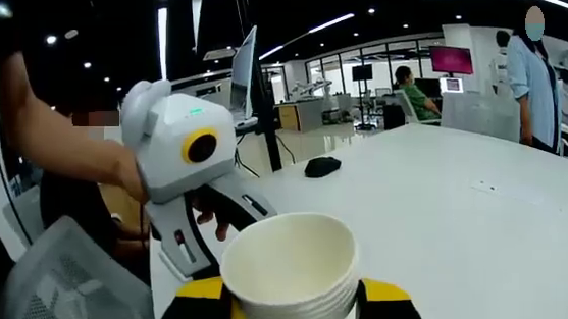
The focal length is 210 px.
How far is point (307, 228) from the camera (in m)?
0.11
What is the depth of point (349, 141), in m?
3.62
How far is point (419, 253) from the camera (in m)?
0.23
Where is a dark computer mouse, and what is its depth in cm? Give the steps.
Pixel: (322, 166)
Edges: (306, 167), (340, 167)
Apparent size = 340 - 306 = 34 px
Actual size ~ 8.8 cm
Depth = focal length * actual size / apparent size = 210 * 8.8 / 34 = 54.4 cm
